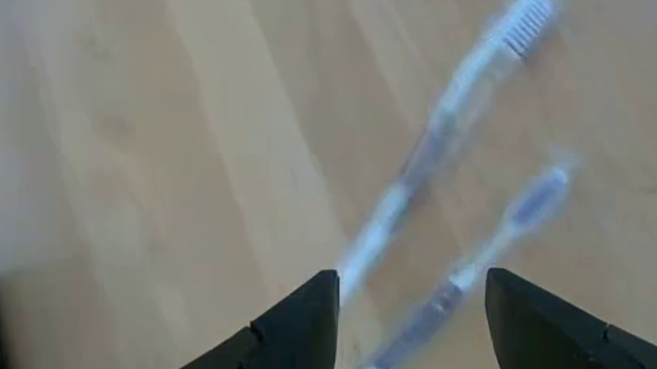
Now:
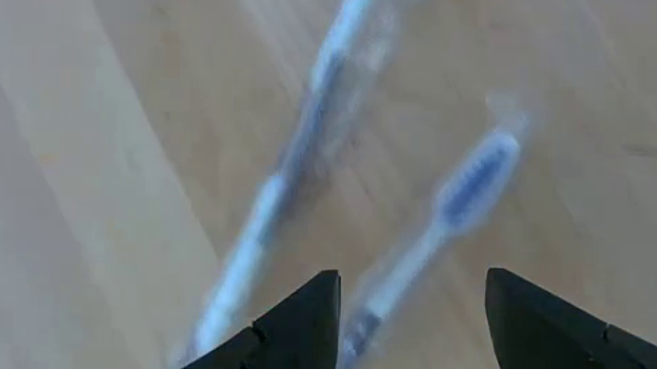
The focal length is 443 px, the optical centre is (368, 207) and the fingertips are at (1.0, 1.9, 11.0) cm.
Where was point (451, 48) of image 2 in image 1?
[527, 113]
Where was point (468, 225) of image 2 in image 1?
[531, 229]
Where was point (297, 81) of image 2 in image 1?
[418, 127]
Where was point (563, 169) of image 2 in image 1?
[599, 197]
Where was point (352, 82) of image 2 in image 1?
[457, 128]
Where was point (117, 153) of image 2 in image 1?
[285, 166]
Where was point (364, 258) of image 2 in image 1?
[454, 246]
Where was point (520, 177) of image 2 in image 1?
[568, 200]
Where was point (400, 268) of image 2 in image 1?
[479, 256]
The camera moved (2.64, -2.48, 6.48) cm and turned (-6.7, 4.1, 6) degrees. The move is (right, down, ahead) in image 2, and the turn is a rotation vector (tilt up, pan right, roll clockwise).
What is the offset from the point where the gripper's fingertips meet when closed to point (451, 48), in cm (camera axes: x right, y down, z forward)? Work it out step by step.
Match in image 1: (527, 113)
Lens distortion: small
Corrected for the turn = (527, 113) rotated by (6.7, -4.1, -6) degrees = (483, 45)
Parallax in x = 483 − 451 = 32 px
Pixels from centre = 483 − 368 = 115 px
Depth = (focal length × move right − pixels from centre × move ahead) / parallax = (443 × 2.64 − 115 × 6.48) / 32 = (1169.52 − 745.2) / 32 = 424.32 / 32 = 13.3 cm
Right of the camera = (x − centre x) × depth / focal length = (451 − 368) × 13.3 / 443 = 2.5 cm
Down from the camera = (y − centre y) × depth / focal length = (48 − 207) × 13.3 / 443 = -4.8 cm
From the fingertips = (right, down, depth) − fingertips = (2.5, -4.8, 13.3) − (1.0, 1.9, 11.0) = (1.5, -6.7, 2.3) cm
Between the fingers? no
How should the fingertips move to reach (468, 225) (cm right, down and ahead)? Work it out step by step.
Match in image 1: (531, 229)
Lens distortion: small
Corrected for the turn = (531, 229) rotated by (6.7, -4.1, -6) degrees = (495, 162)
Parallax in y = 162 − 225 = -63 px
Pixels from centre = 162 − 207 = -45 px
Depth = (focal length × move down − pixels from centre × move ahead) / parallax = (443 × (-2.48) − (-45) × 6.48) / (-63) = (-1098.64 − (-291.6)) / (-63) = -807.04 / (-63) = 12.8 cm
Right of the camera = (x − centre x) × depth / focal length = (468 − 368) × 12.8 / 443 = 2.9 cm
Down from the camera = (y − centre y) × depth / focal length = (225 − 207) × 12.8 / 443 = 0.5 cm
From the fingertips = (right, down, depth) − fingertips = (2.9, 0.5, 12.8) − (1.0, 1.9, 11.0) = (1.9, -1.4, 1.8) cm
Between the fingers? no
